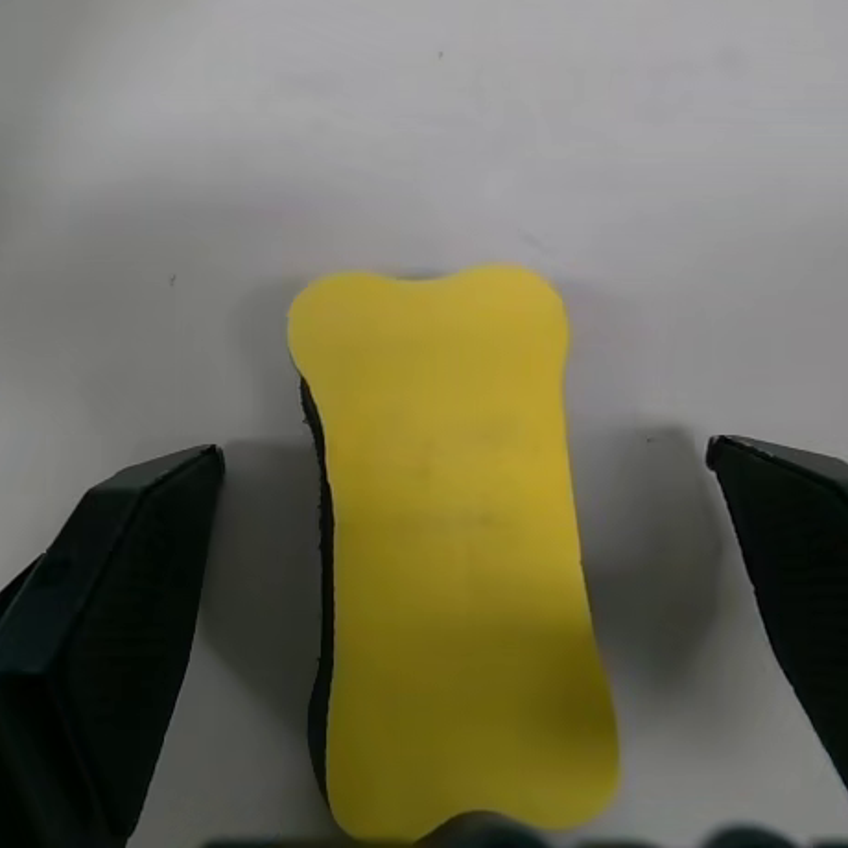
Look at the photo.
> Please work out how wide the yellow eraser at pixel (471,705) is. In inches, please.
roughly 1.2 inches
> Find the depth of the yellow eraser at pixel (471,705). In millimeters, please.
roughly 81 millimeters
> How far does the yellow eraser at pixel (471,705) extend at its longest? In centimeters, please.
roughly 6.4 centimeters
